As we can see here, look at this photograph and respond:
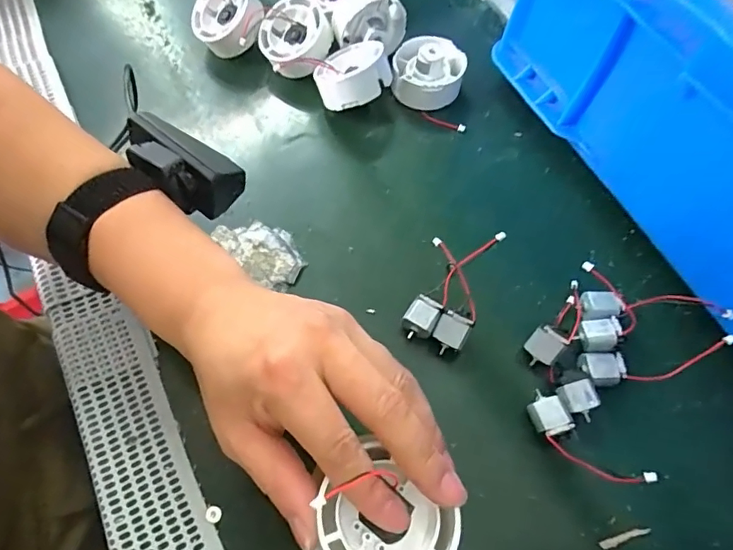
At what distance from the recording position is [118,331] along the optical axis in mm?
299

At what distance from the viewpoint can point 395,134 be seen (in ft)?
1.324

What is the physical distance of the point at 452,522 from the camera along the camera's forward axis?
7.40 inches

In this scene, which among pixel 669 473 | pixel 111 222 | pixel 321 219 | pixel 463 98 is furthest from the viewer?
pixel 463 98

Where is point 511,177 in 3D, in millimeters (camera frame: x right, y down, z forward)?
(102, -69, 372)

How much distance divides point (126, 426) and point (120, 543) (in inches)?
2.39

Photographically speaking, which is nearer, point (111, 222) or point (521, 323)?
point (111, 222)

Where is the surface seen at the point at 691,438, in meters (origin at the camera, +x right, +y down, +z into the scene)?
(0.182, 0.093, 0.297)

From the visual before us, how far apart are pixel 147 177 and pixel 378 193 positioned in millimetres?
165

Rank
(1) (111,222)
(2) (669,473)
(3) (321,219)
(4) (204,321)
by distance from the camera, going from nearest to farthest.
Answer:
(4) (204,321), (1) (111,222), (2) (669,473), (3) (321,219)

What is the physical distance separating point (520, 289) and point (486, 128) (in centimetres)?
14.1

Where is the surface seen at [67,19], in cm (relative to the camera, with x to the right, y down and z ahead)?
(-26.2, -22.3, 42.8)

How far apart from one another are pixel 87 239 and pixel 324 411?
0.499 ft

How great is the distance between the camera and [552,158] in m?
0.377

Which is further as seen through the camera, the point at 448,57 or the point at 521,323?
the point at 448,57

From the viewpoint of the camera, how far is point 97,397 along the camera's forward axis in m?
0.278

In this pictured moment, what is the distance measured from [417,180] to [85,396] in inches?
10.37

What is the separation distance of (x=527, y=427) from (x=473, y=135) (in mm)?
222

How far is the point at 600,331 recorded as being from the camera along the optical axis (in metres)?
0.307

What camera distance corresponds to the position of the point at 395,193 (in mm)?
371

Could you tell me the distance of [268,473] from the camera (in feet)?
0.629

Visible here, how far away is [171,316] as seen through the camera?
22.8 cm

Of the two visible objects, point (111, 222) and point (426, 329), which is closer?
point (111, 222)
